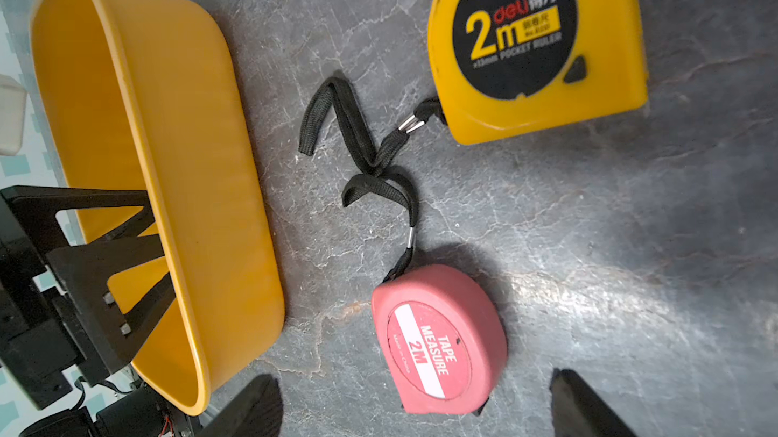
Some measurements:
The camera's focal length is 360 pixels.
Tell me the sideways offset of the pink tape measure at pixel (436,341) relative to the end effector.
=> right: 0.9 cm
How far away along the pointing direction is the pink tape measure at pixel (436,341) from the gripper fingertips?
=> about 4.9 cm
